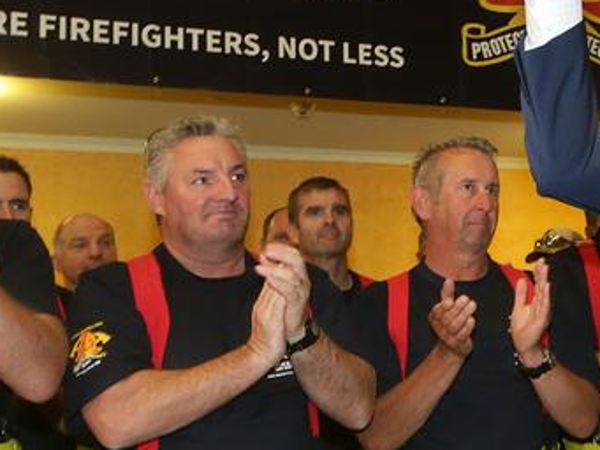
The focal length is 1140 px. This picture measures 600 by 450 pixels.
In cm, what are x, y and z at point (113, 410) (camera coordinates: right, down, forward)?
(-44, 44, 277)

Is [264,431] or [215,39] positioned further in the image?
[215,39]

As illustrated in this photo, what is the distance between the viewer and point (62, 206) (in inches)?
318

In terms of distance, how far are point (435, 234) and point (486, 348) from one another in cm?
41

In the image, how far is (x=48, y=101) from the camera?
21.3ft

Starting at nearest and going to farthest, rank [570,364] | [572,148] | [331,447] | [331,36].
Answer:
1. [572,148]
2. [570,364]
3. [331,447]
4. [331,36]

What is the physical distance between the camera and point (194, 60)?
4781 millimetres

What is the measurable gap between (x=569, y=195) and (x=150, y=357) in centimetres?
135

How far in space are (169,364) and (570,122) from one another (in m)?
1.41

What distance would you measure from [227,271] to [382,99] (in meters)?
2.17

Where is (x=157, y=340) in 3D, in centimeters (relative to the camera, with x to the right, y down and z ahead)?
(-36, 29, 292)

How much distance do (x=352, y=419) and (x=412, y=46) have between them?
2564 mm

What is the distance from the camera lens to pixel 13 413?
2892 mm

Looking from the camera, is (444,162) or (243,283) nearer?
(243,283)

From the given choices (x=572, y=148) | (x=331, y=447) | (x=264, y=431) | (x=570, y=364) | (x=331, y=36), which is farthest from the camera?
(x=331, y=36)

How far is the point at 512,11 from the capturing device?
5394 mm

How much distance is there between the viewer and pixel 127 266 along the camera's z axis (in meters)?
3.03

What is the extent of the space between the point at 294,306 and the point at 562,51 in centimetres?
109

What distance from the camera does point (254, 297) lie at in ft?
10.1

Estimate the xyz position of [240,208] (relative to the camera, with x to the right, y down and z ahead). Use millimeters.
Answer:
(-157, -45, 3045)

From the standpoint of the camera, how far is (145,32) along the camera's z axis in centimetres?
470

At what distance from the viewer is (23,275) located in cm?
286

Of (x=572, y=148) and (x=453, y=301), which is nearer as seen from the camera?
(x=572, y=148)
